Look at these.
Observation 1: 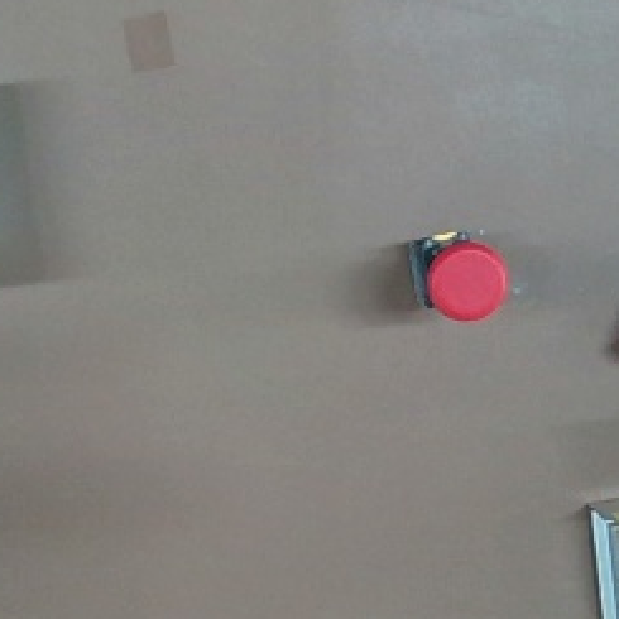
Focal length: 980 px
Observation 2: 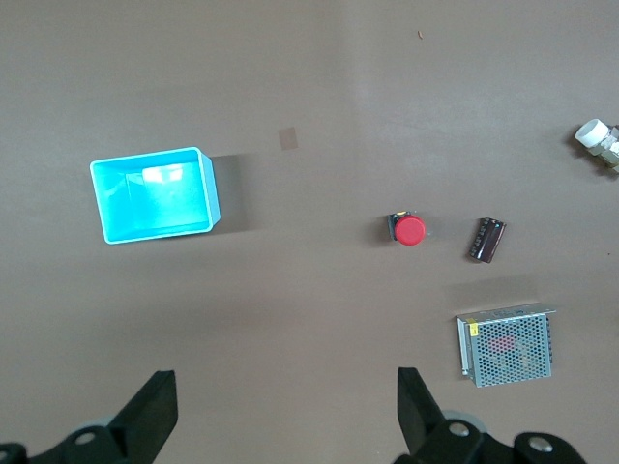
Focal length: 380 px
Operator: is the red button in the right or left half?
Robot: right
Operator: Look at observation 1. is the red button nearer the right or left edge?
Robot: right
